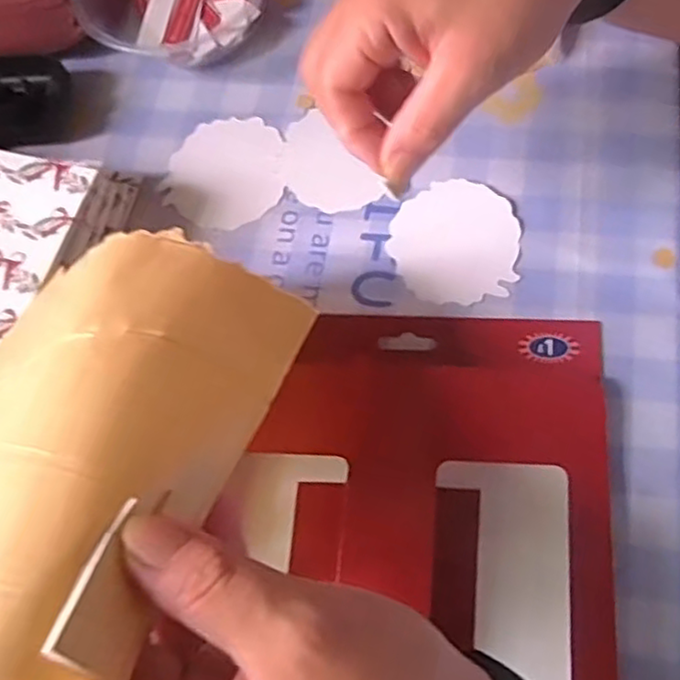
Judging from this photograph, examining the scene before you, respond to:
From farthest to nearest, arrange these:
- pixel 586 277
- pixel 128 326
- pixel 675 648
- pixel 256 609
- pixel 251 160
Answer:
pixel 251 160, pixel 586 277, pixel 675 648, pixel 128 326, pixel 256 609

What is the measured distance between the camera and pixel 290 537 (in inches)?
12.82

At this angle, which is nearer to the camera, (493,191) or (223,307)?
(223,307)

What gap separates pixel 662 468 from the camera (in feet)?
0.968

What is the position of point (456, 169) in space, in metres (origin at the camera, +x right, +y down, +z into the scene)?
(0.065, -0.096, 0.352)

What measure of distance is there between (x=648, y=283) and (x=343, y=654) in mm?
229

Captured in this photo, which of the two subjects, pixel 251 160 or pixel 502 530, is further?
pixel 251 160

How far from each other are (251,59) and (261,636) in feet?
1.087

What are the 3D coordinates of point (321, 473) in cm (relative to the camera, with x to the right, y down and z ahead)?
(-0.6, 6.1, 33.5)

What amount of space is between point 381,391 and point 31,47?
0.998ft

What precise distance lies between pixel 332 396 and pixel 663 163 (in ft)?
0.710

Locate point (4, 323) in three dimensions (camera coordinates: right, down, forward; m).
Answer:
(-0.147, -0.011, 0.332)

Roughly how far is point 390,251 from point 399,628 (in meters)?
0.200

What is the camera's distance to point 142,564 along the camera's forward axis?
0.201 metres

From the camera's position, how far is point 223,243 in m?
0.376

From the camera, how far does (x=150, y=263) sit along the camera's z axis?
0.901ft

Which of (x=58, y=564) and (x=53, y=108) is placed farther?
(x=53, y=108)

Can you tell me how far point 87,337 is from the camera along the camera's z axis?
24.8cm

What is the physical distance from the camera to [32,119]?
0.415 m

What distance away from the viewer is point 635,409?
30.4 cm

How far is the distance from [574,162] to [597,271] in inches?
2.63

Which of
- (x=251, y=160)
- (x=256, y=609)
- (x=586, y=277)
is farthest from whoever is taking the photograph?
(x=251, y=160)

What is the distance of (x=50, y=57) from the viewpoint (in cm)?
41.5
